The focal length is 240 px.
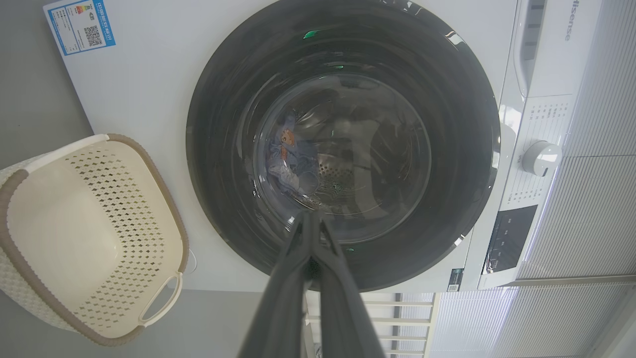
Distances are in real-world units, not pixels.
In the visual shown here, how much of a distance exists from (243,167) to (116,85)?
0.249m

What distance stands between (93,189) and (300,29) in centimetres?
46.1

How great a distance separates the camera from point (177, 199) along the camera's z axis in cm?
47.3

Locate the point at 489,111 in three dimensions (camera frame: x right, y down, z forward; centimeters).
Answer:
(23.5, -11.1, 33.1)

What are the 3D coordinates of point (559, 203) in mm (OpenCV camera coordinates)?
(623, 30, 608)

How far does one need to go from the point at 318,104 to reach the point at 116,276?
50.9cm

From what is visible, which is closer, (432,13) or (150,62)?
(432,13)

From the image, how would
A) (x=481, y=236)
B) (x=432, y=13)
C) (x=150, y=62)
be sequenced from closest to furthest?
(x=432, y=13), (x=150, y=62), (x=481, y=236)

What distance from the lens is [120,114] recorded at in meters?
0.408

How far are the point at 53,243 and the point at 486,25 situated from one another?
740mm

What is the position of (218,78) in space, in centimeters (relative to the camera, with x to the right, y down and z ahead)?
(-14.3, -16.1, 34.2)

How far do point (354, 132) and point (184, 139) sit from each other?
29.7 cm

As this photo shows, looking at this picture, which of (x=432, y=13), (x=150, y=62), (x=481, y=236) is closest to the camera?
(x=432, y=13)

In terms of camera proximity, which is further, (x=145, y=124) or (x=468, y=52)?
(x=145, y=124)

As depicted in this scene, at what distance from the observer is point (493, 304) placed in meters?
0.787

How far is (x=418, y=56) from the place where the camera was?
0.319m

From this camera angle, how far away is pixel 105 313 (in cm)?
39.5

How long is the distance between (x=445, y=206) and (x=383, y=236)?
0.120m

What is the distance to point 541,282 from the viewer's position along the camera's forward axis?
0.728m

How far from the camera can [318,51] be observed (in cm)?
33.5

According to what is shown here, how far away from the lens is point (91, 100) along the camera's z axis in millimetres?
401

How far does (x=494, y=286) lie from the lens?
0.512m
